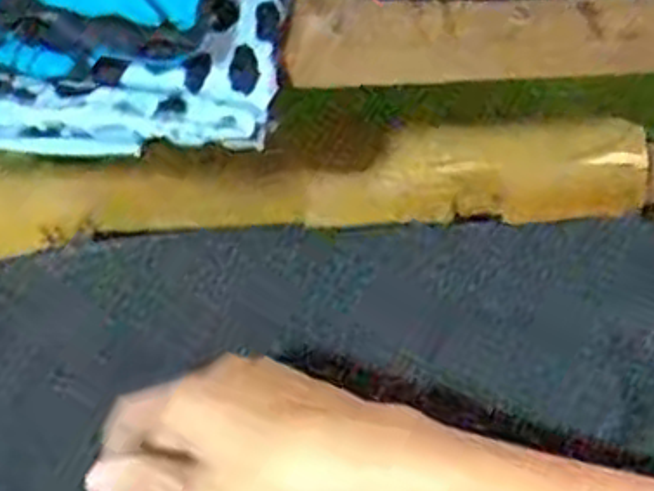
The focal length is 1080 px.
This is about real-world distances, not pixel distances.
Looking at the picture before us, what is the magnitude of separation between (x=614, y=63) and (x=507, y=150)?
218mm

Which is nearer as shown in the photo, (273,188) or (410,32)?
(410,32)

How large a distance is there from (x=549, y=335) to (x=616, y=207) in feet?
0.405

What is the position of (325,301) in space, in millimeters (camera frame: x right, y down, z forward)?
(0, 30, 611)

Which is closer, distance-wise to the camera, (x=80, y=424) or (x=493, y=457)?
(x=493, y=457)

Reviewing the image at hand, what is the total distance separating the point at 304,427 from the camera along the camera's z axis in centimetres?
42.3

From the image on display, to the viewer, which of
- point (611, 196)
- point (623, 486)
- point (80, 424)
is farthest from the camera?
point (611, 196)

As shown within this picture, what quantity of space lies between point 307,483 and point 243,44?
16.4cm

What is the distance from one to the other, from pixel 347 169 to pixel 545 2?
256mm

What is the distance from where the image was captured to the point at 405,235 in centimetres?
61.8

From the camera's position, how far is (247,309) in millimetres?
610

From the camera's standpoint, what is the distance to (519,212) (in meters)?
0.667

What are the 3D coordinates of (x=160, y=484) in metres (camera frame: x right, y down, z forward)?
(-0.063, 0.092, 0.442)

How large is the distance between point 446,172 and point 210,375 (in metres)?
0.249

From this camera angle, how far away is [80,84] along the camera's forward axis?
395mm

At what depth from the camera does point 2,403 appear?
604 millimetres

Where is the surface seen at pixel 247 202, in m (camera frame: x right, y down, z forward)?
(-0.048, -0.027, 0.675)

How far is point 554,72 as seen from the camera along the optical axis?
1.375 ft

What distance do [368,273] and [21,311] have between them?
19.3 centimetres

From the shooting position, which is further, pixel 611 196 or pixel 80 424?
pixel 611 196

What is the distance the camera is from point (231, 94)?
39.7 centimetres

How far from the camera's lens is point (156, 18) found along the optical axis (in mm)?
366

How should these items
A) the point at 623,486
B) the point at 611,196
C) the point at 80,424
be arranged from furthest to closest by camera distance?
the point at 611,196, the point at 80,424, the point at 623,486
